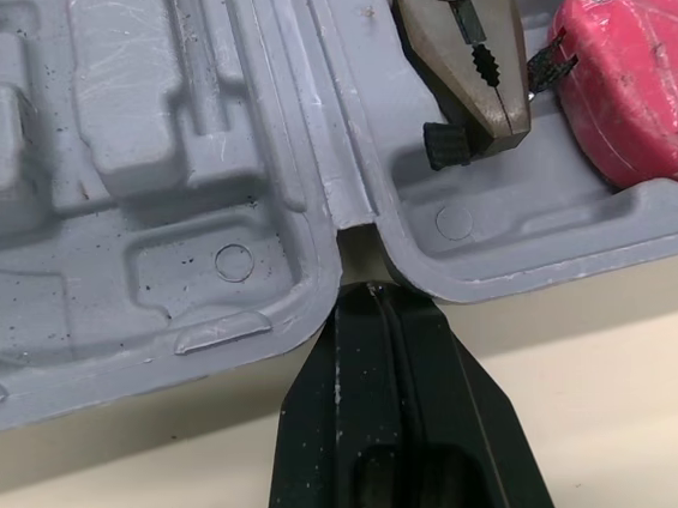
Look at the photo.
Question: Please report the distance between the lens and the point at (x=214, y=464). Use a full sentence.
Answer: The point at (x=214, y=464) lies at roughly 97 millimetres from the camera.

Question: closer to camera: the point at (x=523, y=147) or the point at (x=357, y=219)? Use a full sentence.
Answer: The point at (x=523, y=147) and the point at (x=357, y=219) differ in depth, and the closer of them is the point at (x=357, y=219).

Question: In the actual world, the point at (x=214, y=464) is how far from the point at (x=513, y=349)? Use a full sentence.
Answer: The 3D distance between the point at (x=214, y=464) and the point at (x=513, y=349) comes to 69 millimetres.

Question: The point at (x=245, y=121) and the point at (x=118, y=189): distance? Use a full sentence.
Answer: The Euclidean distance from the point at (x=245, y=121) to the point at (x=118, y=189) measures 27 millimetres.

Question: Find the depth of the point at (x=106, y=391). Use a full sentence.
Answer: Measured from the camera, the point at (x=106, y=391) is 73 millimetres away.

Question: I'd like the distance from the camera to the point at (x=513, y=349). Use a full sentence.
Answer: The point at (x=513, y=349) lies at roughly 103 millimetres from the camera.

